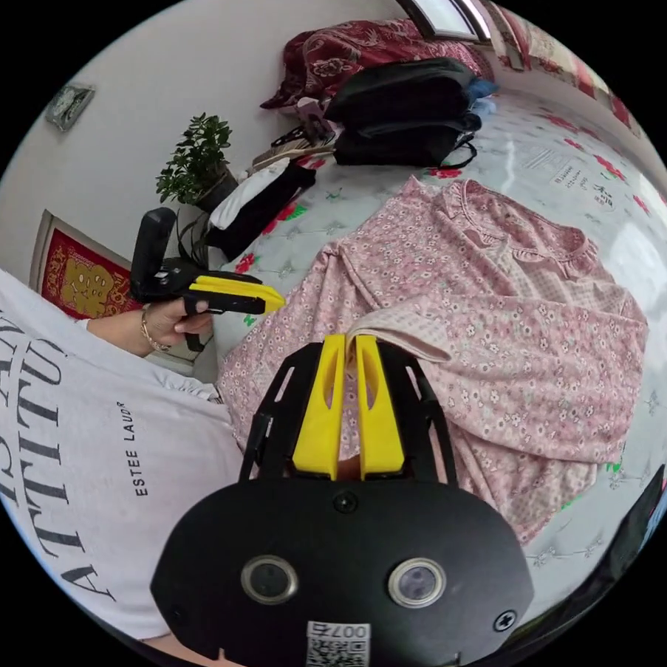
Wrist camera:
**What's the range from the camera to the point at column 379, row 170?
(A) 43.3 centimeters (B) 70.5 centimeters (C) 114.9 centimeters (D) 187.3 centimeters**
A

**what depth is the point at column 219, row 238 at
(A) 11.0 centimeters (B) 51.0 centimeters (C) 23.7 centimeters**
B

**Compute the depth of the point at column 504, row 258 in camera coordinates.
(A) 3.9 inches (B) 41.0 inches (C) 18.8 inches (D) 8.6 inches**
D

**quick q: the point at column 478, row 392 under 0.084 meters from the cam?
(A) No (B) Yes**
A

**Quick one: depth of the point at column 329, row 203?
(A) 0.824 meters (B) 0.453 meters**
B

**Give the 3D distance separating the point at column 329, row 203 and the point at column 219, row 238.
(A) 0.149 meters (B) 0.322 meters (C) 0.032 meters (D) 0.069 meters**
B

